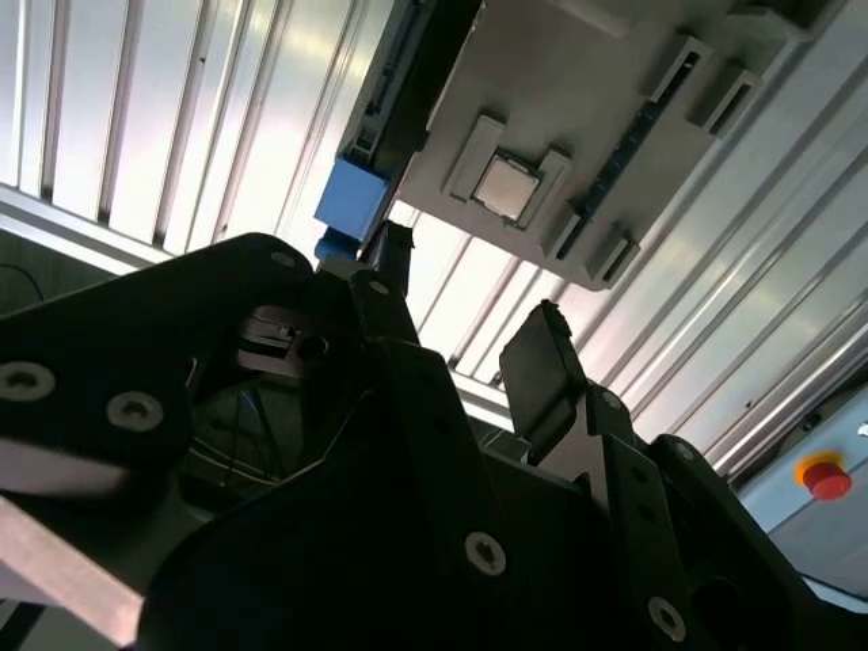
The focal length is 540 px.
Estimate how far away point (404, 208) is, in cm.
36.8
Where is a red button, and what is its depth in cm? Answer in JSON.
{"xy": [827, 482], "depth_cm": 40.2}
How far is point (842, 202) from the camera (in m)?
0.35
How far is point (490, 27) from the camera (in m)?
0.30
